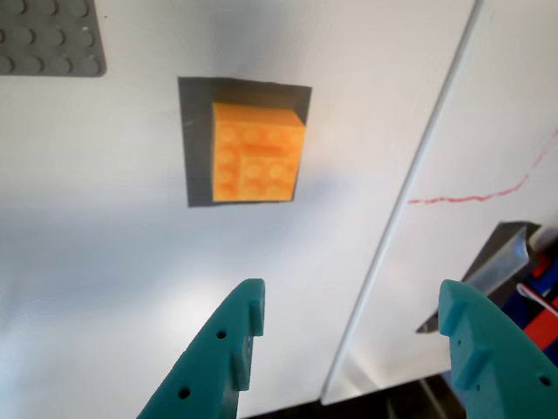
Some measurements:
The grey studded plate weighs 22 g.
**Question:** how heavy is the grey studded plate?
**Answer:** The grey studded plate weighs 22 g.

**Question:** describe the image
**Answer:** A wrist-camera view shows teal gripper fingers over a white surface with an orange toy brick on a dark square, part of a grey studded plate at the top left, and a red line and some clutter on the right.

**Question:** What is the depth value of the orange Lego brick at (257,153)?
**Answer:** 3.5 inches

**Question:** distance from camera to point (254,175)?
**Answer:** 3.6 inches

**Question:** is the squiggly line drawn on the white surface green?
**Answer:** No, the line on the white surface is red.

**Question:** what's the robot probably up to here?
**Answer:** Probably picking up a toy brick

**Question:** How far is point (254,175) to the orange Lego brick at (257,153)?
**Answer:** 0.3 inches

